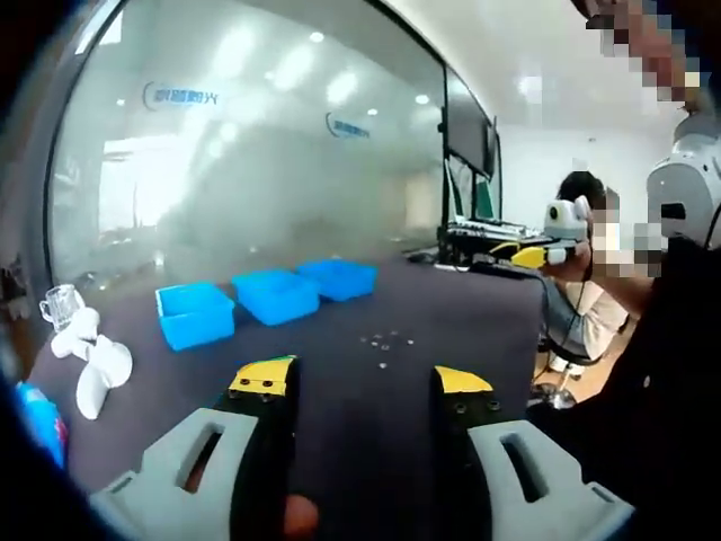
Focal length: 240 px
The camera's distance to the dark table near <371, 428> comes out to 0.168 m.
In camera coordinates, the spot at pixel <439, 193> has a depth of 1.540 m.
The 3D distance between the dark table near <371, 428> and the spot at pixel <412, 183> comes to 1.251 m.
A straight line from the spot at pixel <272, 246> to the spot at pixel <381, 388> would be 0.596 m long.
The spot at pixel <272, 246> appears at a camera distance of 0.702 m.
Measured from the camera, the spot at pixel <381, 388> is 0.224 m away.
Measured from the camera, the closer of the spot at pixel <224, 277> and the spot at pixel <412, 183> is the spot at pixel <224, 277>.
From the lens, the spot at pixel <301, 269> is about 0.554 m away.
